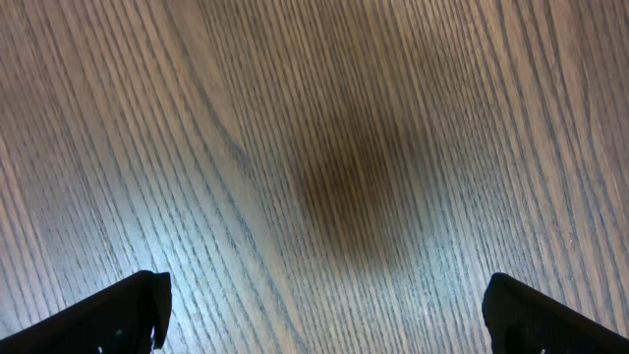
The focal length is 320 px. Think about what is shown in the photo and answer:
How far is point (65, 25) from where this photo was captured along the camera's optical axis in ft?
0.512

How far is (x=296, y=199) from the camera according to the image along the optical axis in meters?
0.157

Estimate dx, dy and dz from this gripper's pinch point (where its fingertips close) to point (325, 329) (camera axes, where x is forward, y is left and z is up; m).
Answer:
(0.067, -0.006, -0.044)

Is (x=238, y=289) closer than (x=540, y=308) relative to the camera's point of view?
No

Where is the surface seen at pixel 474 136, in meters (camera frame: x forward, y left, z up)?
(0.151, -0.075, 0.020)

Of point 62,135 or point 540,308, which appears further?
point 62,135

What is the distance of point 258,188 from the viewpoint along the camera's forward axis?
15.8 centimetres

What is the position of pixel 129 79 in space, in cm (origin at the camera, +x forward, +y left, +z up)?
(15.7, 9.2, 4.9)

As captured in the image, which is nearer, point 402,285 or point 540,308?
point 540,308

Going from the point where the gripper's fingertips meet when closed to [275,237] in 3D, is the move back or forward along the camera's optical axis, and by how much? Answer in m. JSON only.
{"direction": "forward", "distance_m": 0.064}

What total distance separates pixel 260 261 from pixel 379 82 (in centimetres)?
10.5

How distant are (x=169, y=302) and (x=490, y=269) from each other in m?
0.143

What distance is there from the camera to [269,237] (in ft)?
0.523

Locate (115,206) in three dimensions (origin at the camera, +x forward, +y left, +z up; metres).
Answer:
(0.163, 0.103, -0.014)

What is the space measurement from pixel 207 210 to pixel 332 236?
64mm

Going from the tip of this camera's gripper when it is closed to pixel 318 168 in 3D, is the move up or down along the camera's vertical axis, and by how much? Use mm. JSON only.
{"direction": "up", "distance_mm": 38}

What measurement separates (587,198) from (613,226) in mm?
19

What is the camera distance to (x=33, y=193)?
16.4 centimetres

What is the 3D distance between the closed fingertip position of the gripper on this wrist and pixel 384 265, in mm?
72

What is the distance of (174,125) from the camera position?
0.157m

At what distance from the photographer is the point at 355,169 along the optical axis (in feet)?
0.507

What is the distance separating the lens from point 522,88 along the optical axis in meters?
0.148

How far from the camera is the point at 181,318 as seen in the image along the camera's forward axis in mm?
166

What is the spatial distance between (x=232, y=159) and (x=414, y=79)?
95 millimetres

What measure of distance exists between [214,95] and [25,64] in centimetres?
9.8
